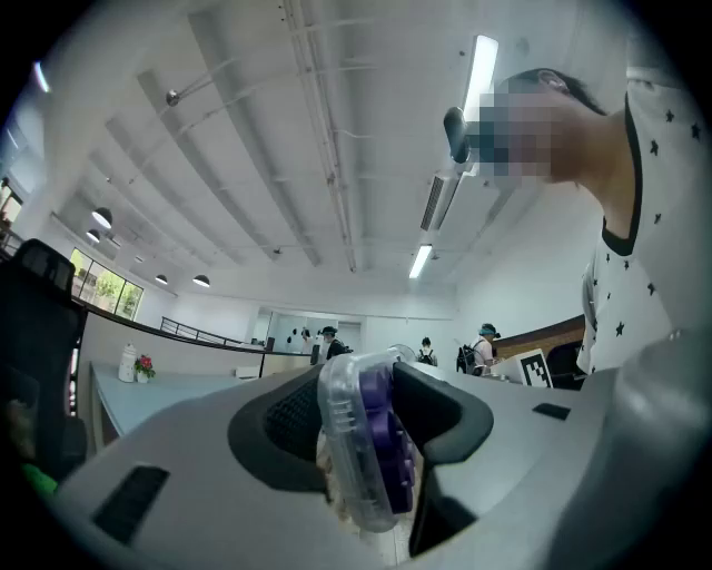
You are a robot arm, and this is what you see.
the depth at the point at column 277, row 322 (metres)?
Looks like 5.914 metres.

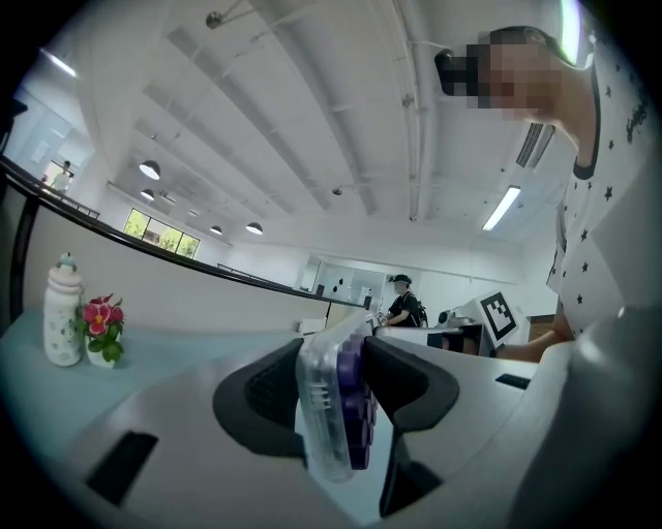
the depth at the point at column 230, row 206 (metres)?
Looks like 4.907 metres.

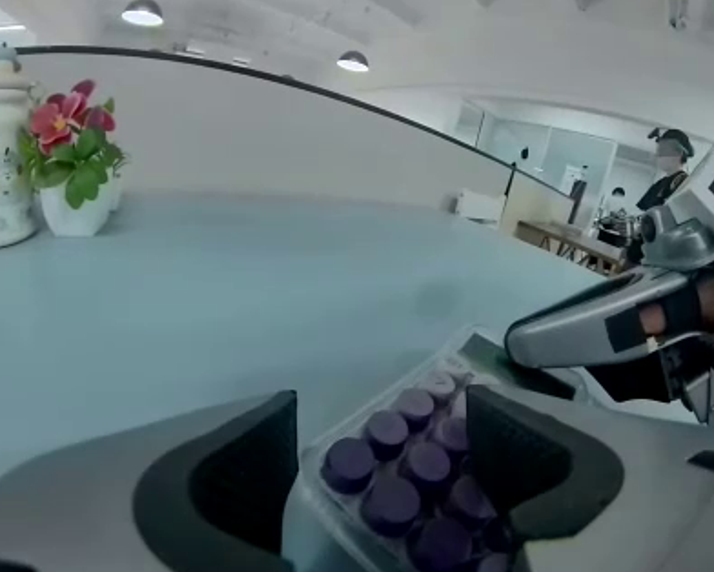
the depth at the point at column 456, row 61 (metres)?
Looks like 3.195 metres.

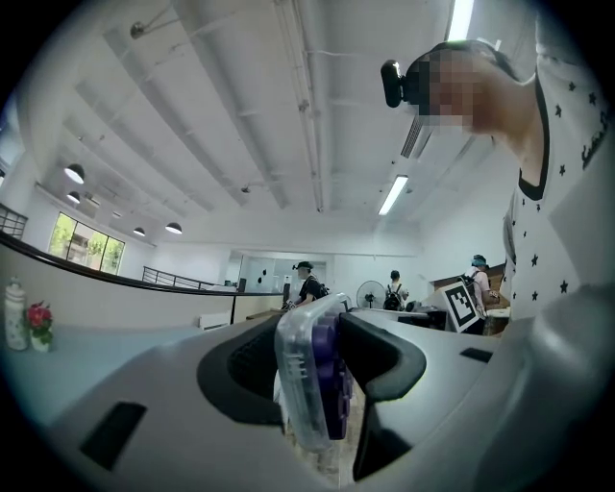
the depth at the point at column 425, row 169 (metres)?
Looks like 2.022 metres.

